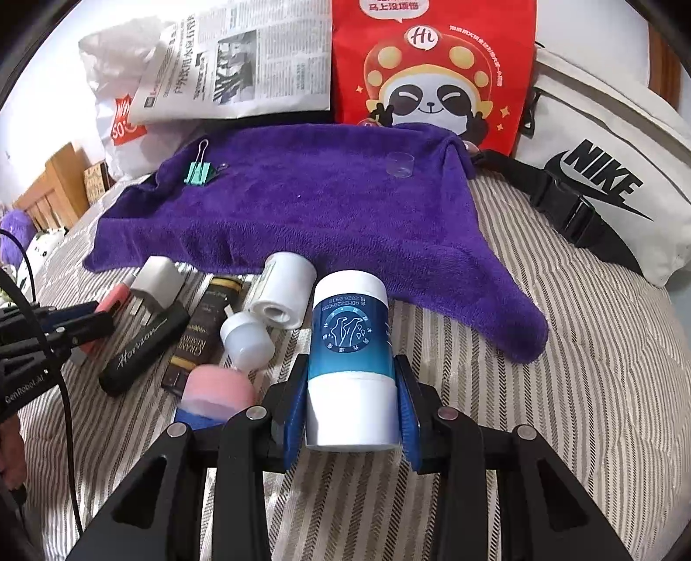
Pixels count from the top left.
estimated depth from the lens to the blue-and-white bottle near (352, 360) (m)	0.092
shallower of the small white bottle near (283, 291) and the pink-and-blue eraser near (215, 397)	pink-and-blue eraser
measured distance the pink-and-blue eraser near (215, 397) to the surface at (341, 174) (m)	0.222
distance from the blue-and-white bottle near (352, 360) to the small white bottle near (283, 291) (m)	0.053
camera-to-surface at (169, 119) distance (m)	0.238
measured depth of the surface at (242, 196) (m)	0.231
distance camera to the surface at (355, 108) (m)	0.271
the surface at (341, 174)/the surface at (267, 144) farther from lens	surface at (267, 144)
